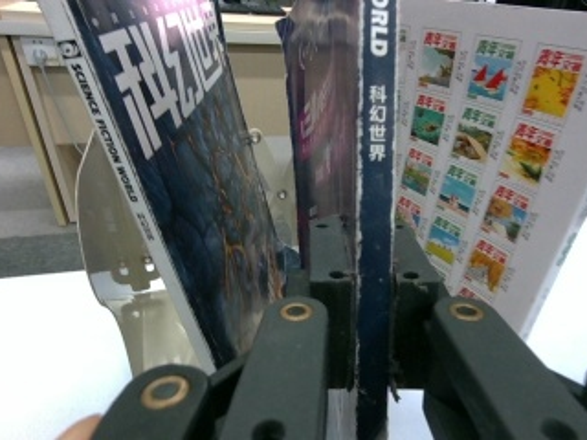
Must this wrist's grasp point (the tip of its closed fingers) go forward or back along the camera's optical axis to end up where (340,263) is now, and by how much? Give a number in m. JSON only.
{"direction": "back", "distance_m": 0.032}

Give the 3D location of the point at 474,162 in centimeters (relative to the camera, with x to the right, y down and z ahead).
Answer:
(10.8, -3.4, 22.8)

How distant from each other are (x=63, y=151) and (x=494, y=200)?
164.1 cm

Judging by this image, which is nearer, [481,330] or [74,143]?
[481,330]

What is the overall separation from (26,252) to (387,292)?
5.634ft

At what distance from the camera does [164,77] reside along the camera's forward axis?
164 mm

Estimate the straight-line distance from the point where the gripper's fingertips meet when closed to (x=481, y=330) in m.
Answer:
0.05

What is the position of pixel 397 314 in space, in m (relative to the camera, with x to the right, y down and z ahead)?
(0.019, 0.017, 0.072)

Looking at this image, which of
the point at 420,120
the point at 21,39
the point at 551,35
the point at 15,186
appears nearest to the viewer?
the point at 551,35

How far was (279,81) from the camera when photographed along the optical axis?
1.51m

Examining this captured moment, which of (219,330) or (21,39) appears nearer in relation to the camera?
(219,330)

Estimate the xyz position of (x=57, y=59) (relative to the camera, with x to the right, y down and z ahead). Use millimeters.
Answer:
(-739, -507, 1308)

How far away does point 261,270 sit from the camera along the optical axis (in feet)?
0.96

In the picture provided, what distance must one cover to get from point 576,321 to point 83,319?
17.78 inches

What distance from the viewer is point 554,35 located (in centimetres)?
17.6

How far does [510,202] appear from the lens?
8.41 inches

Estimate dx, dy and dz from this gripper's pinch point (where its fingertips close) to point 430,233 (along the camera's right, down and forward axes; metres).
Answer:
(0.077, 0.002, 0.157)

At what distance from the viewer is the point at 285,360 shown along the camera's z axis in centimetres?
5.9

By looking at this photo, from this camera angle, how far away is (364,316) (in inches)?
2.80

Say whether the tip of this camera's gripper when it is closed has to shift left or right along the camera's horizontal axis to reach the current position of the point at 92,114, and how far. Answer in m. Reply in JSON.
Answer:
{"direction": "left", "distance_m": 0.080}

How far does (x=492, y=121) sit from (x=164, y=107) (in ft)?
0.56

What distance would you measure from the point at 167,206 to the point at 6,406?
9.24 inches

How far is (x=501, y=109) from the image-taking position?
20.6 cm

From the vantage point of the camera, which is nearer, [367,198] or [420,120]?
[367,198]

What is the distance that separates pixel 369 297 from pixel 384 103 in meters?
0.04

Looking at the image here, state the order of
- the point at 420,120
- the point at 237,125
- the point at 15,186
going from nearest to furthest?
1. the point at 420,120
2. the point at 237,125
3. the point at 15,186

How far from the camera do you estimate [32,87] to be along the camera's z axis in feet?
4.37
